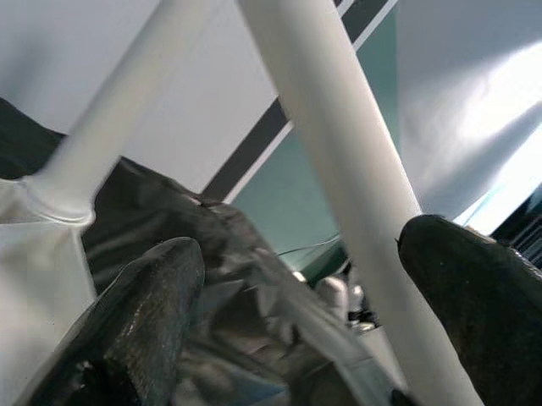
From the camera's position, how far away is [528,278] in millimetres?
63

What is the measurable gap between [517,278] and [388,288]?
0.158 feet

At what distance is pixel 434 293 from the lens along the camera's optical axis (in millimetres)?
84

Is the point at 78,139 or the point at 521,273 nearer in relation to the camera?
the point at 521,273

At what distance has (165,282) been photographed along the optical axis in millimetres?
73

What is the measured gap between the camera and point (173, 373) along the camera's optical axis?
7.6cm

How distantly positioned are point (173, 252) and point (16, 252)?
0.205 metres

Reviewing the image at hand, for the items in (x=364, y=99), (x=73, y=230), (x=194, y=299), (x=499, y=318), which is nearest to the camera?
(x=499, y=318)

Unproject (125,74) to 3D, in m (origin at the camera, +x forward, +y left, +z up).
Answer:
(0.267, 0.117, 0.100)

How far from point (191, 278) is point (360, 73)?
0.106m

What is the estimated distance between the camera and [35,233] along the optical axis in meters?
0.240

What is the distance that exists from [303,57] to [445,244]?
9.2 cm

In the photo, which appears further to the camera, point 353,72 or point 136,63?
point 136,63

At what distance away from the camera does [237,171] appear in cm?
84.4

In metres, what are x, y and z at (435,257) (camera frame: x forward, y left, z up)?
(0.084, -0.039, -0.013)

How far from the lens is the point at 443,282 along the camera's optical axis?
0.080m

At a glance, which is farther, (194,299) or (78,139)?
(78,139)

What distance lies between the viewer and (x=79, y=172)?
279 millimetres

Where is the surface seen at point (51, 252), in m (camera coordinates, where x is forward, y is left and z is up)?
(0.241, 0.158, -0.035)

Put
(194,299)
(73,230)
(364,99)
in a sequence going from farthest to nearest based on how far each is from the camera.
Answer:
(73,230), (364,99), (194,299)

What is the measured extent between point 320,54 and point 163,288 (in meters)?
0.108

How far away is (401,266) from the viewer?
0.355 ft
